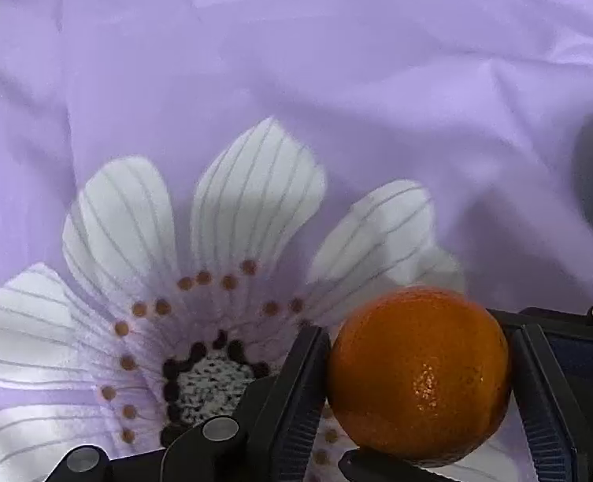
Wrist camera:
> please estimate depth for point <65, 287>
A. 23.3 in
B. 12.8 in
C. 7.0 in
C
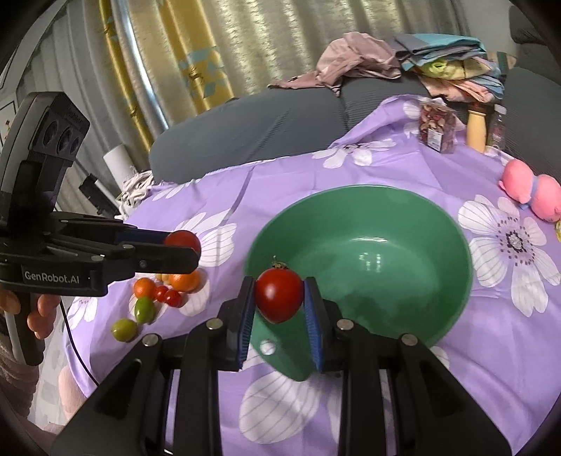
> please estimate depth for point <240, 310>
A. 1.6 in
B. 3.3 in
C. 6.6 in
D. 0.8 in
B
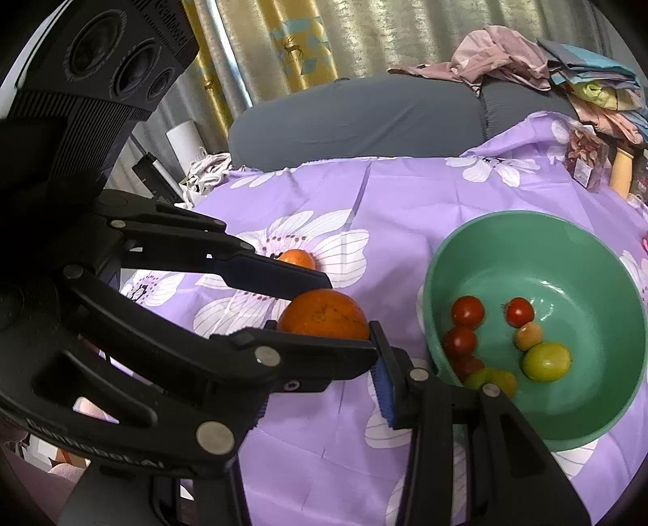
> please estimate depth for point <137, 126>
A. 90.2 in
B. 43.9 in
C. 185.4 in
B
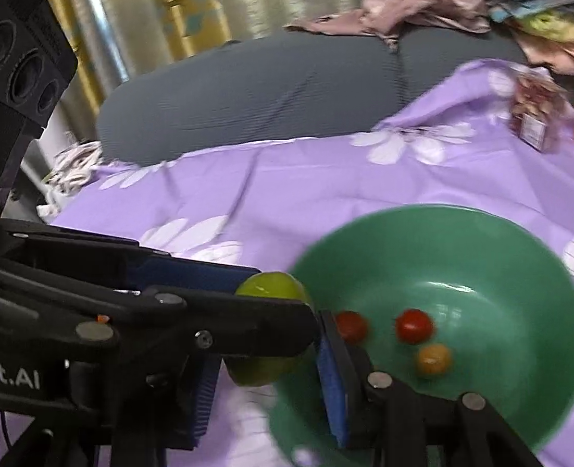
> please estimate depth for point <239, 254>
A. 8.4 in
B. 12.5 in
B
